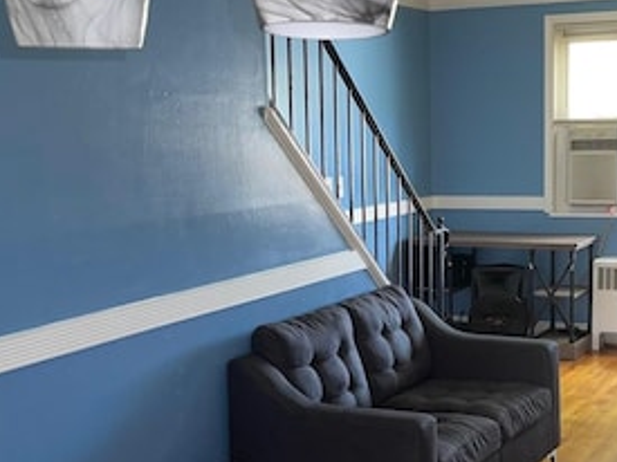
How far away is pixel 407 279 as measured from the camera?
6.62 metres

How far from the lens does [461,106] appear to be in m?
7.39

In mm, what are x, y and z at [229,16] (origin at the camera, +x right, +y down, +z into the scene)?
(-275, -768, 3848)

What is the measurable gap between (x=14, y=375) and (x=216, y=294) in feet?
3.24

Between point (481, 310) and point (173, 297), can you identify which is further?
point (481, 310)

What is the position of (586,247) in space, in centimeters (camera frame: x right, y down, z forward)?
(189, 11, 695)

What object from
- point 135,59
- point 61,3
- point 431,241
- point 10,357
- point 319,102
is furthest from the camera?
point 431,241

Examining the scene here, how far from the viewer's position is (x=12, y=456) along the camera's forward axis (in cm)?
288

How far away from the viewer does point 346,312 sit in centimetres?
417

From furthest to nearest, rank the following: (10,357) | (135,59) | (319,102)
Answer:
(319,102), (135,59), (10,357)

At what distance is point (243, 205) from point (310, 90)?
1528 millimetres

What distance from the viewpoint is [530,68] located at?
7.12 metres

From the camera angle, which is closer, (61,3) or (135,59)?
(61,3)

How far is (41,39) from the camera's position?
102 centimetres

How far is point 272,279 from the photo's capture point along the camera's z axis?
405 centimetres

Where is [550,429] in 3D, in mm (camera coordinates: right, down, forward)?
(1011, 829, 4245)

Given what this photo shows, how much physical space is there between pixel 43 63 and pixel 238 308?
123cm

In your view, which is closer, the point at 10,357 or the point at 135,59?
the point at 10,357

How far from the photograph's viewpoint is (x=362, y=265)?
4697mm

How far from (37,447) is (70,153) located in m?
0.84

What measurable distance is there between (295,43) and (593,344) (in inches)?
124

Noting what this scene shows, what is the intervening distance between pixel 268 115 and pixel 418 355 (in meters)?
1.23

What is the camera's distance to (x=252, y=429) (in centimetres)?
370
